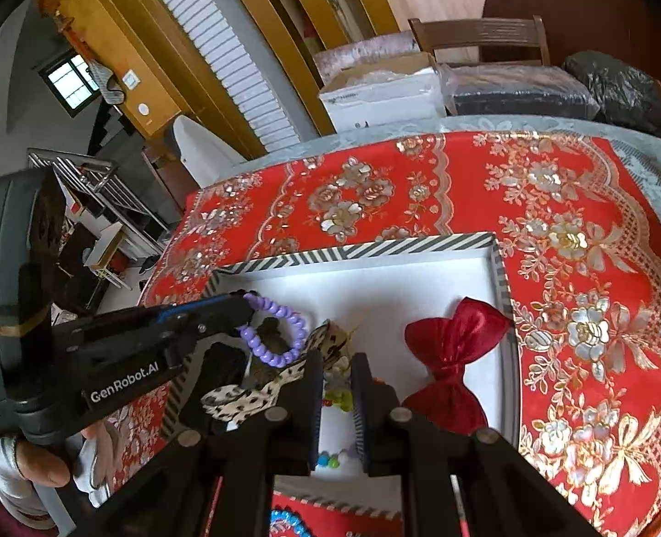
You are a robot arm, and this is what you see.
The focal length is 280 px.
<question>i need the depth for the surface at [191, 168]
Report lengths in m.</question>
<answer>Around 1.052 m</answer>
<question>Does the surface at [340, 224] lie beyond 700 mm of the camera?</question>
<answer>No</answer>
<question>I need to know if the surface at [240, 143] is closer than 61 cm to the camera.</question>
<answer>No</answer>
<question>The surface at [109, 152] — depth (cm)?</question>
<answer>Around 241.4 cm</answer>
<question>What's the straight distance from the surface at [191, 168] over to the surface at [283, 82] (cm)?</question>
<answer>Around 52.3 cm</answer>
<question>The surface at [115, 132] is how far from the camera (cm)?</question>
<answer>Around 256.8 cm</answer>
